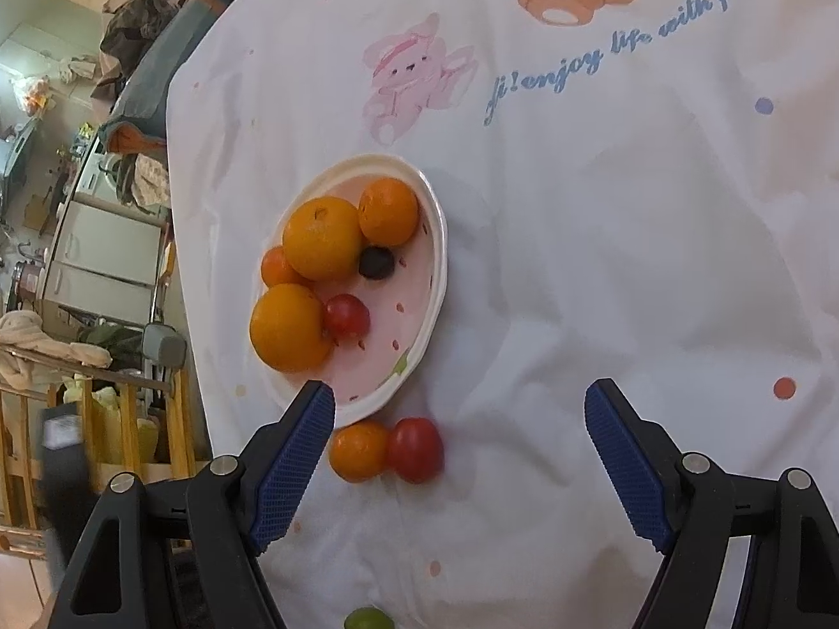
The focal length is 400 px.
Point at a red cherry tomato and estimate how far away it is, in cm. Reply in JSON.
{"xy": [346, 315], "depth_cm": 25.0}
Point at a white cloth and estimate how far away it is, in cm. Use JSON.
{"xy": [667, 241], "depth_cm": 16.5}
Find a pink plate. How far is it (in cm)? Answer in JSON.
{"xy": [434, 241], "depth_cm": 22.9}
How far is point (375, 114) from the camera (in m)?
0.31
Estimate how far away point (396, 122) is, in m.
0.29
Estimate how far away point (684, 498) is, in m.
0.06
